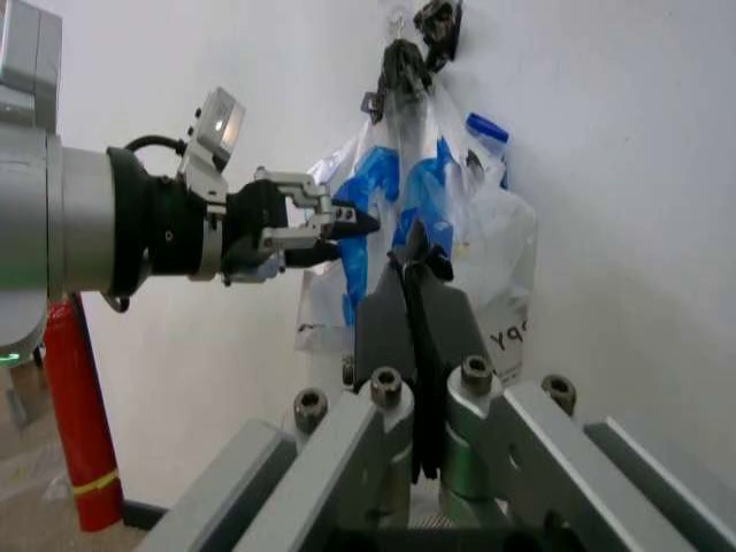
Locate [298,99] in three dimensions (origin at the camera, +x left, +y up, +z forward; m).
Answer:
(0.099, 0.196, 0.549)

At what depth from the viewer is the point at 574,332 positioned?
1.487ft

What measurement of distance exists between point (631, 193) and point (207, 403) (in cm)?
71.3

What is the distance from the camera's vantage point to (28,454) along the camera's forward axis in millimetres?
1289

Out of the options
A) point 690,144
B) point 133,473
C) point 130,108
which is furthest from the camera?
point 133,473

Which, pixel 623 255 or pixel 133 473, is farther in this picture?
pixel 133 473

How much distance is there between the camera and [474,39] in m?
0.452

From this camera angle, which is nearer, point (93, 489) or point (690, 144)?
point (690, 144)

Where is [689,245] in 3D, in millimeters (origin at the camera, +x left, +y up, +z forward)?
(-350, 25, 400)

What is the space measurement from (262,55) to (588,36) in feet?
1.417

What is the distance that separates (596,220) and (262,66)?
19.00 inches

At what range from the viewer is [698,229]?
0.395 metres

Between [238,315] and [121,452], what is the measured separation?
1.536 feet

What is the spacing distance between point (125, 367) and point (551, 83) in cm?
87.6

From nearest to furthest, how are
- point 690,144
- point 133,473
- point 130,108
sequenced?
point 690,144 < point 130,108 < point 133,473

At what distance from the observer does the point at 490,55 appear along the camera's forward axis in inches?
17.61

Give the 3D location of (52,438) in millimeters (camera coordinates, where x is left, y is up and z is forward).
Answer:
(1153, -448, 1356)

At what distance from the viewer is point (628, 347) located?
43.4 cm

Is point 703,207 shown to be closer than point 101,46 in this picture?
Yes

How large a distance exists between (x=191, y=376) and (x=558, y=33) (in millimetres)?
720

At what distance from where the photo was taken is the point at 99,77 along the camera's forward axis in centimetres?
70.3

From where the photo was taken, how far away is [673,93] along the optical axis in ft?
1.274

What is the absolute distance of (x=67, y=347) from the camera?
0.839 metres
